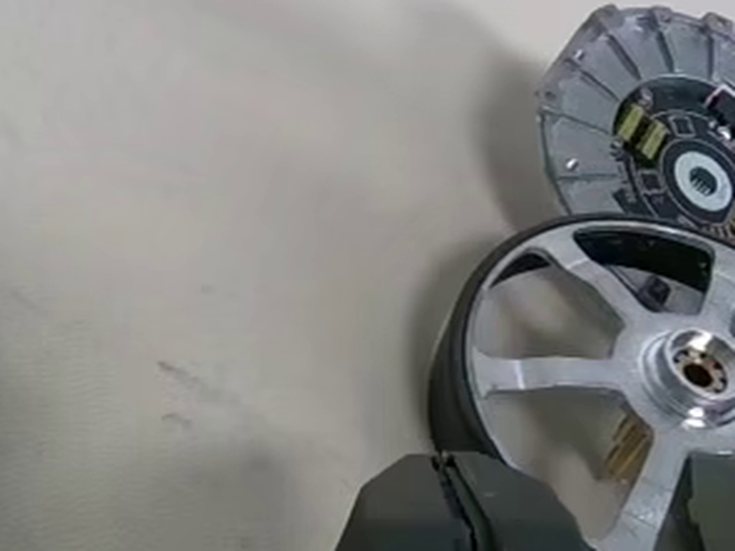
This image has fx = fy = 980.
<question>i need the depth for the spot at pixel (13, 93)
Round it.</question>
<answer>15 centimeters.</answer>
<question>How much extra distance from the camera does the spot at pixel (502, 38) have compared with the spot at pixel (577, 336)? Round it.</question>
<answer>8 centimeters.</answer>
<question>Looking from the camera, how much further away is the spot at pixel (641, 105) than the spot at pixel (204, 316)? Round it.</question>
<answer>8 centimeters.</answer>
